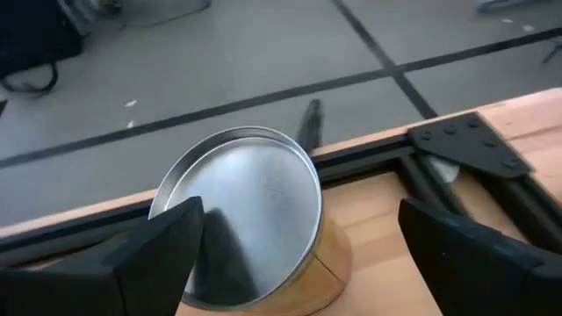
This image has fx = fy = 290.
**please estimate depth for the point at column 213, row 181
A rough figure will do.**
around 12 centimetres

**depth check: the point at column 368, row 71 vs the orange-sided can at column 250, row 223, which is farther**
the point at column 368, row 71

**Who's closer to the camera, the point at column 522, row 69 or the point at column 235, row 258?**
the point at column 235, row 258

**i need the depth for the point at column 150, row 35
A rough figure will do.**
around 199 centimetres

